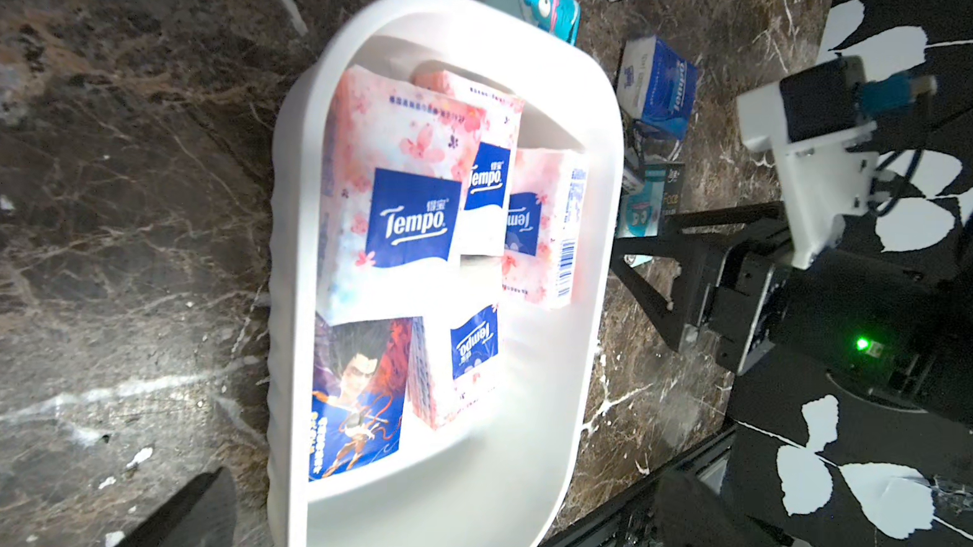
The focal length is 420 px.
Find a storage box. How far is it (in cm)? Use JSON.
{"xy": [452, 546], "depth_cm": 21.8}
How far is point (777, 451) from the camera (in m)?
0.708
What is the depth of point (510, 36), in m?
0.151
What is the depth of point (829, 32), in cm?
67.4
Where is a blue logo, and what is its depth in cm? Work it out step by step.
Location: (405, 205)
Opposite edges: (407, 263), (418, 175)
Apparent size = √((418 − 407)² + (263 − 175)²) = 89 px
Actual size ≈ 2.7 cm
Distance = focal length × actual size / apparent size = 420 × 2.7 / 89 = 12.7 cm
